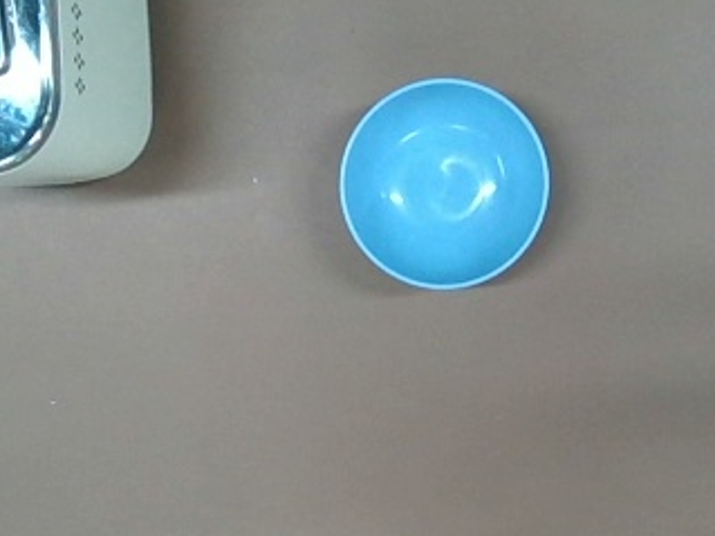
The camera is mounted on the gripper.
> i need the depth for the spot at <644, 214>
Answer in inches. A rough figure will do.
24 inches from the camera.
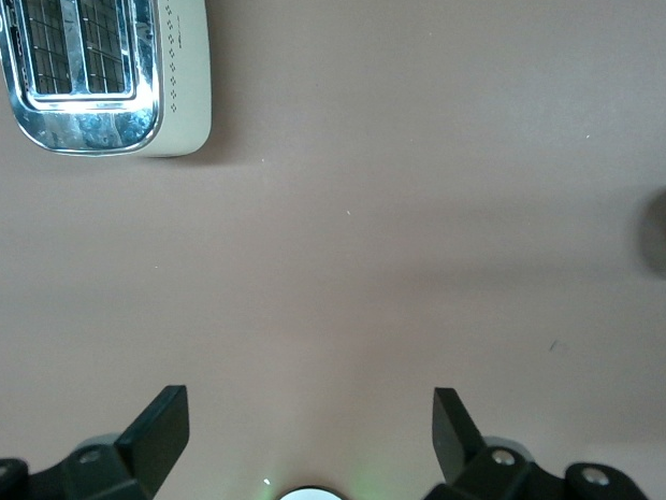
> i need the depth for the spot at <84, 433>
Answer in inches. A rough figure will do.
27 inches from the camera.
